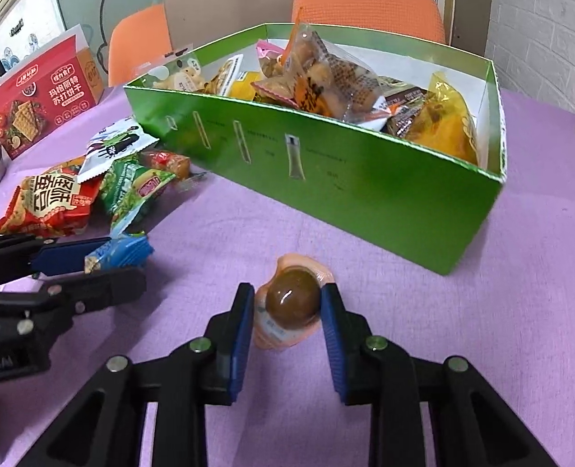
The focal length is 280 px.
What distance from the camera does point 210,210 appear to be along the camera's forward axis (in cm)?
17.5

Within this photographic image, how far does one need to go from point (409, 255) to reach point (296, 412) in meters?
0.094

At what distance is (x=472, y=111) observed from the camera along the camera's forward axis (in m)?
0.216

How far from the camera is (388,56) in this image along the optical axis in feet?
0.765

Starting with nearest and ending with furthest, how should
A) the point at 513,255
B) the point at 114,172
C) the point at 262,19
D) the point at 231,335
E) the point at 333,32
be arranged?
the point at 231,335 → the point at 513,255 → the point at 114,172 → the point at 333,32 → the point at 262,19

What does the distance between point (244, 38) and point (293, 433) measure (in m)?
0.367

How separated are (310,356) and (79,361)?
5.18 inches

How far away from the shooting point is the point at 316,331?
0.398ft

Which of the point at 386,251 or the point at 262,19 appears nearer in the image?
the point at 386,251

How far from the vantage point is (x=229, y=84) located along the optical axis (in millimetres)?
155

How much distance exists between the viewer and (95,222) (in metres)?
0.180

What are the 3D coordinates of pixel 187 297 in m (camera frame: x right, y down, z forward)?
(-0.053, 0.034, 0.138)

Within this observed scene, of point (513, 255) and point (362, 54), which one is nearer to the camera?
point (513, 255)

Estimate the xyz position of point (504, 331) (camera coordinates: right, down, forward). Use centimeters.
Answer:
(11.2, 5.2, 10.4)

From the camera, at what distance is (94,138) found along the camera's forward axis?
0.692ft

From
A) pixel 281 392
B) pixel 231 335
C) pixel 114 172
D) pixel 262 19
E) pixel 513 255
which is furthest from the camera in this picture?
pixel 262 19

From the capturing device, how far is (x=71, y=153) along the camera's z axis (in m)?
0.268

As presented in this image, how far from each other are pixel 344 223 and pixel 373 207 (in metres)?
0.025

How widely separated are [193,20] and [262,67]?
2.173 ft

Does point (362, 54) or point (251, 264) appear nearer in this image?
point (251, 264)

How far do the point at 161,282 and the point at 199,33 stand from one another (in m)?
0.778

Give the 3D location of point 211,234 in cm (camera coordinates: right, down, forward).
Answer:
(-4.5, 0.1, 16.3)

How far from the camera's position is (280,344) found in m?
0.117
